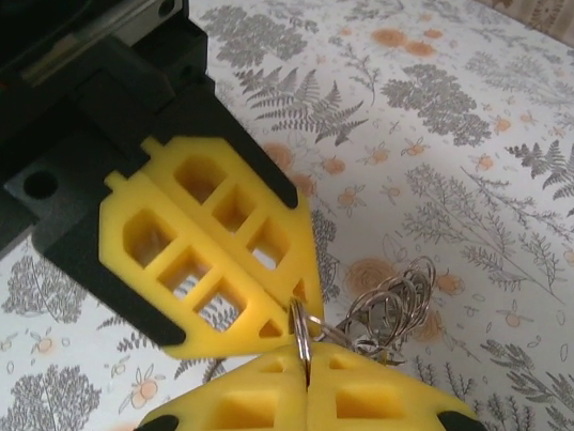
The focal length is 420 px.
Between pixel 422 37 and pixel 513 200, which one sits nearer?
pixel 513 200

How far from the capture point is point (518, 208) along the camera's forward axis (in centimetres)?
33.8

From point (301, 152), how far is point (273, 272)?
11.37 inches

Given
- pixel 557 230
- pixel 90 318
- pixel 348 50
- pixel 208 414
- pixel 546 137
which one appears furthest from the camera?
pixel 348 50

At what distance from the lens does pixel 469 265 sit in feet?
1.014

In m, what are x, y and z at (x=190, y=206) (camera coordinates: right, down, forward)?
(-0.022, -0.002, 0.096)

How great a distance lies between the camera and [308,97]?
42.9cm

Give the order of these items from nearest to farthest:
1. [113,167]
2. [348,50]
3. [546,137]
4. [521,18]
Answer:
[113,167], [546,137], [348,50], [521,18]

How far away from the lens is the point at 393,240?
324mm

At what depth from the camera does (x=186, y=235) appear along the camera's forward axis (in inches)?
3.73

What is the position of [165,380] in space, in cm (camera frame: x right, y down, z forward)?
(-7.7, 10.5, 27.0)

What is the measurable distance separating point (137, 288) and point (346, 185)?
0.284 meters

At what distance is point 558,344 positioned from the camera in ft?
0.890

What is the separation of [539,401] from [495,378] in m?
0.027

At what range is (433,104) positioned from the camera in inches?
16.43

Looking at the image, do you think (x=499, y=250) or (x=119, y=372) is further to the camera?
(x=499, y=250)

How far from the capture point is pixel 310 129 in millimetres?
401

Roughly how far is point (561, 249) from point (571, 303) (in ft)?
0.148

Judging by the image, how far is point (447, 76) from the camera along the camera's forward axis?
44.4 cm

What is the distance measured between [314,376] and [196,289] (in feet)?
0.116

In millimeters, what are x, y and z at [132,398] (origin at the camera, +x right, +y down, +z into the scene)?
(-96, 114, 264)

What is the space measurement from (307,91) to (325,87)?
0.82 inches

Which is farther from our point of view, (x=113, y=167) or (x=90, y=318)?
(x=90, y=318)
